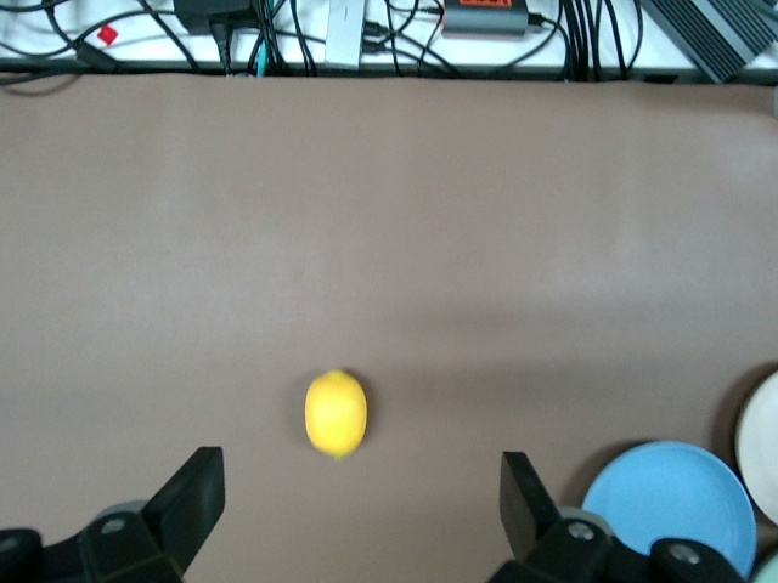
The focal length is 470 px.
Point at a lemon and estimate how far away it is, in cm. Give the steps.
Pixel: (336, 403)
Edge pixels: (336, 371), (336, 458)
Apparent size = 458 − 371 = 87 px
Physical size ≈ 8.7 cm
Depth = focal length × physical size / apparent size = 470 × 8.7 / 87 = 47.0 cm
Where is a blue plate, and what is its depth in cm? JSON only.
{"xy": [665, 488], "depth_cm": 51.7}
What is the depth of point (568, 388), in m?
0.527
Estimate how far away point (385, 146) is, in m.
0.526
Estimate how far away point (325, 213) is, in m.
0.520
